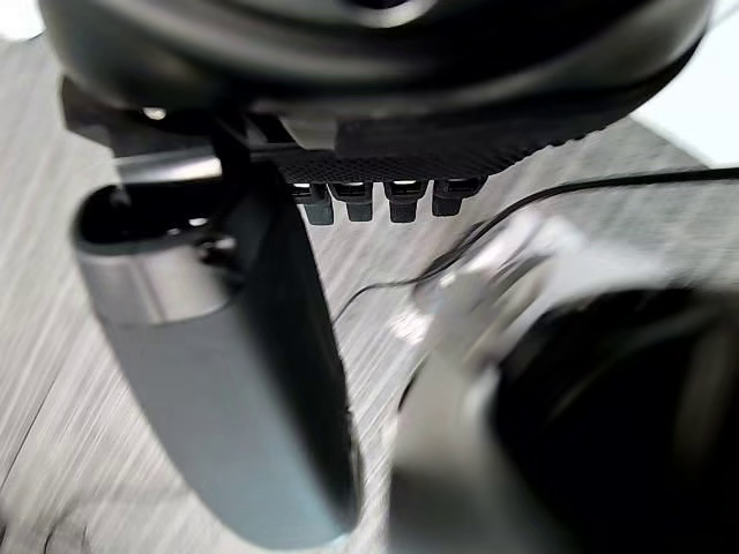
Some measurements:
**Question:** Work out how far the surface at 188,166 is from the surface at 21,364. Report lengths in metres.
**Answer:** 0.994

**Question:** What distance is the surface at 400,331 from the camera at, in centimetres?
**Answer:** 62.4

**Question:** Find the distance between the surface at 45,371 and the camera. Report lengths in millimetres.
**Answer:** 709

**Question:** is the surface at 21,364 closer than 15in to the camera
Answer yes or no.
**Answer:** no

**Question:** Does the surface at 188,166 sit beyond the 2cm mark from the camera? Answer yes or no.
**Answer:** yes

